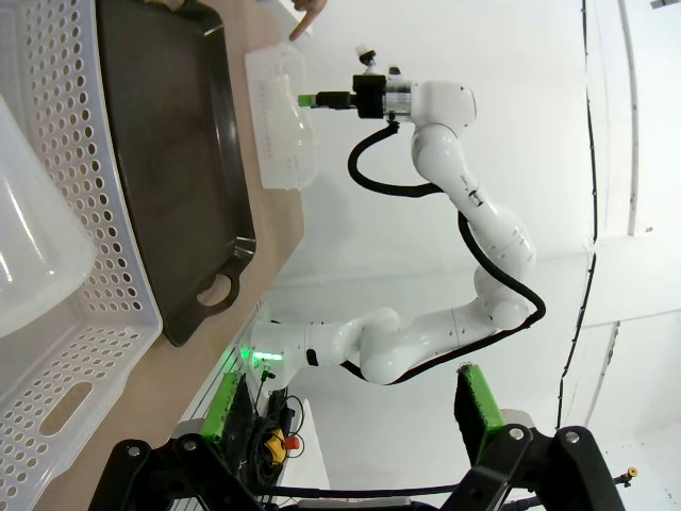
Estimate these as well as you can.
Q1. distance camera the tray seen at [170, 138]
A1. 408 mm, roughly.

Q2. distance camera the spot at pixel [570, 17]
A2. 1189 mm, roughly.

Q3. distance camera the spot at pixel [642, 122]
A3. 1272 mm, roughly.

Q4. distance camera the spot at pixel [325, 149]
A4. 1660 mm, roughly.

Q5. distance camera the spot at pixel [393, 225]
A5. 1741 mm, roughly.

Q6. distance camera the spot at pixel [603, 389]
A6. 1785 mm, roughly.

